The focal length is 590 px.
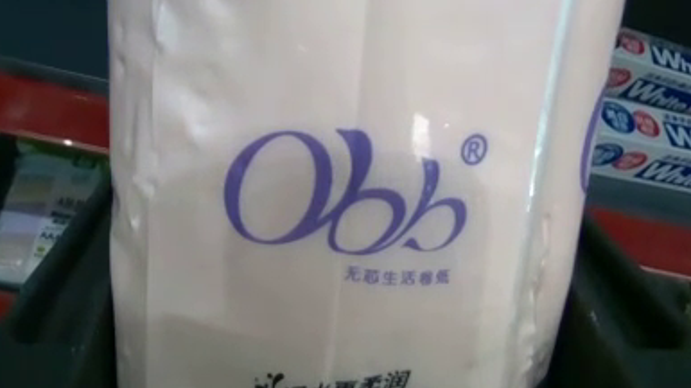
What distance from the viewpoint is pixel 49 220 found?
0.692 meters

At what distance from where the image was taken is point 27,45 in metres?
0.352

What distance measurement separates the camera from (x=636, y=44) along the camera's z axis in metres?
0.479

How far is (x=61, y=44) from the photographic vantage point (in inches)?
14.17

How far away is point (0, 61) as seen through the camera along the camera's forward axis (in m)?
0.339

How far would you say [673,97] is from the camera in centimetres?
49.7

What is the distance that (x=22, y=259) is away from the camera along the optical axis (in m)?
0.653

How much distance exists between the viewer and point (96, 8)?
15.12 inches

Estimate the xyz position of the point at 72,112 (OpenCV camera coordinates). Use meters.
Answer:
(-0.172, -0.052, 0.352)

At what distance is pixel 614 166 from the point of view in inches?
17.40
